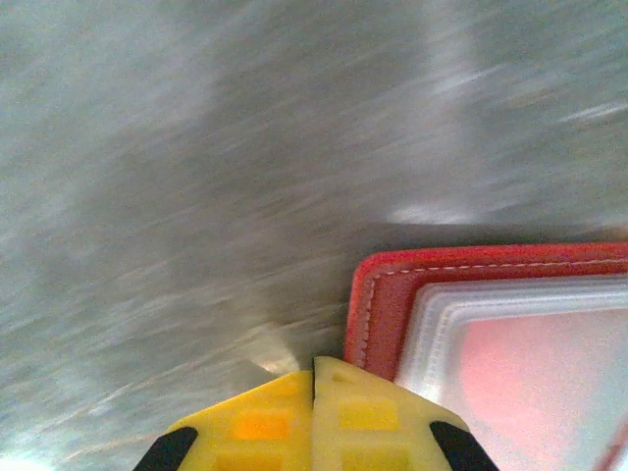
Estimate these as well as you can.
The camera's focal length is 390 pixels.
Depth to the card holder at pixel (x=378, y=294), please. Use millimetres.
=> 80mm
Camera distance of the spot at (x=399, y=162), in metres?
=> 0.07m
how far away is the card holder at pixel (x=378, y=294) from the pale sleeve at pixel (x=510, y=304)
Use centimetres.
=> 3cm
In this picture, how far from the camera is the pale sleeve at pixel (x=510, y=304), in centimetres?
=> 8cm
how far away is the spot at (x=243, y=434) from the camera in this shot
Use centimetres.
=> 7cm
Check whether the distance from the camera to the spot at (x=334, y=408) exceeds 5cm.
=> yes
